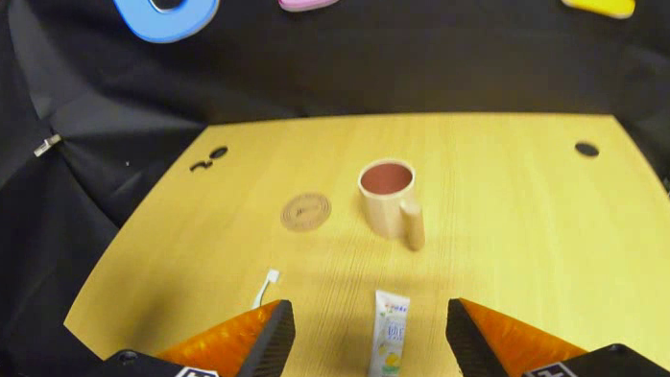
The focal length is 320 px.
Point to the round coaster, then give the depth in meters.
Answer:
[306,211], 0.532 meters

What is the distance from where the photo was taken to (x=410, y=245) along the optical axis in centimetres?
42.2

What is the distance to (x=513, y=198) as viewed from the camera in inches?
16.91

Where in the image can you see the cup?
(388, 196)

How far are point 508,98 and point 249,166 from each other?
60.3 centimetres

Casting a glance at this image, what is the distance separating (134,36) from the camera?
541 mm

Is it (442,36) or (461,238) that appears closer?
(461,238)

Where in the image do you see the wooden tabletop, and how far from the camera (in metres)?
[537,265], 0.336 metres

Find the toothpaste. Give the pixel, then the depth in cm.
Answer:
(388, 346), 32.0 cm

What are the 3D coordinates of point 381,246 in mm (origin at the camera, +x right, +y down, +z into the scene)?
(66, 96, 437)

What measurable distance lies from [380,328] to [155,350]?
35.9 centimetres

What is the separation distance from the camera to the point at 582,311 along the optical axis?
264mm

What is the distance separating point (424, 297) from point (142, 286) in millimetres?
491

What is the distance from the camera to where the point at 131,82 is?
671mm

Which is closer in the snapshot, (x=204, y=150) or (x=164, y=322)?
(x=164, y=322)

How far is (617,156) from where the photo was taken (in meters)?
0.413

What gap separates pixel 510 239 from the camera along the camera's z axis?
1.243ft

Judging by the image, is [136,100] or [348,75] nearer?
[348,75]

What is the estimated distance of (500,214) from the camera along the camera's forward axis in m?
0.415

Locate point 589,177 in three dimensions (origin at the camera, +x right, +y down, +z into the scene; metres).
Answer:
(0.443, -0.011, 0.405)

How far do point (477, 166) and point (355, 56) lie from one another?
33.7 cm
